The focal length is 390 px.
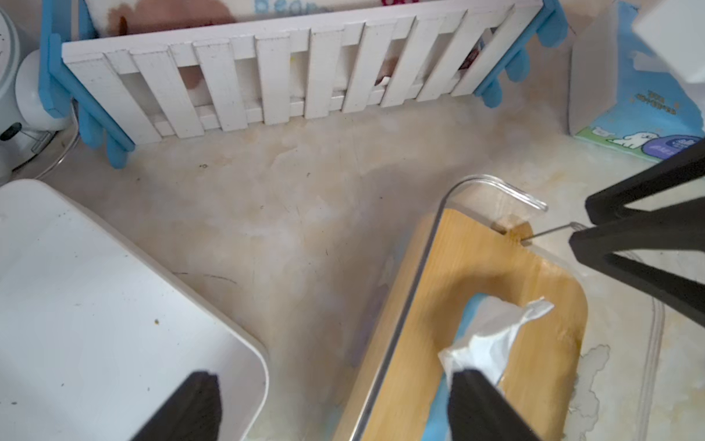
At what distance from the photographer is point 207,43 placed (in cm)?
19.7

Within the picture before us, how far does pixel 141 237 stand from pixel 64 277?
0.051 meters

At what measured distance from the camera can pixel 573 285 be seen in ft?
0.811

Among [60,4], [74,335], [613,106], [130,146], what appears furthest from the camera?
[613,106]

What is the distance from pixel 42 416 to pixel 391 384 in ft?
0.676

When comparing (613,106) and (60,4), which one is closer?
(60,4)

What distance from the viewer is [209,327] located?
262 mm

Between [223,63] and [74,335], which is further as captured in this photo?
[74,335]

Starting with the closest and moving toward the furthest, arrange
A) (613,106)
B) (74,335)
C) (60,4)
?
(60,4), (74,335), (613,106)

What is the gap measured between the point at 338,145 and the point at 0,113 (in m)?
0.220

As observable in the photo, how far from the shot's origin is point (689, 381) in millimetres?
314

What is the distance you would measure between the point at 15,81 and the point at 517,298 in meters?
0.324

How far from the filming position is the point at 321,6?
24.3 centimetres

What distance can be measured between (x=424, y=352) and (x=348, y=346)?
0.068 m

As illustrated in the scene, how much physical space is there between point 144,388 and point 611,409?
1.029ft

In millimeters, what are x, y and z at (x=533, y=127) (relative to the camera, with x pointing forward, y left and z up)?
(337, -153, 76)

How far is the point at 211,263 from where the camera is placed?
0.884ft

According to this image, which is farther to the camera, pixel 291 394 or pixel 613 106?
pixel 613 106

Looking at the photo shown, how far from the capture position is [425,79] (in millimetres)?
293

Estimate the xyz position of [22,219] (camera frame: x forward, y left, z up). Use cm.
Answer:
(22.6, 19.8, 0.1)

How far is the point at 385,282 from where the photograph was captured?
0.289 metres

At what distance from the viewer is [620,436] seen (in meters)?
0.297

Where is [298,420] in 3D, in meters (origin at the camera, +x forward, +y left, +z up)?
(0.262, 0.035, -0.117)
